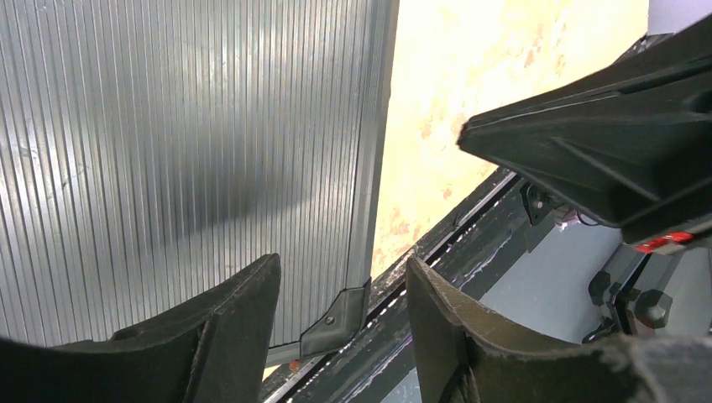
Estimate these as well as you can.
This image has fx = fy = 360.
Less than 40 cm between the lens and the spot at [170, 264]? yes
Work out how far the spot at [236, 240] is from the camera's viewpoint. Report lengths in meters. Estimated at 0.179 m.
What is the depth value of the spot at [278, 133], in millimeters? It's roughly 176 mm from the lens.
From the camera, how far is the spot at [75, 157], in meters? Its depth is about 0.136 m.
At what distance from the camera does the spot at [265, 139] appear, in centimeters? Close to 17.3 cm.
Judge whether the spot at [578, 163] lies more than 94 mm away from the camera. yes
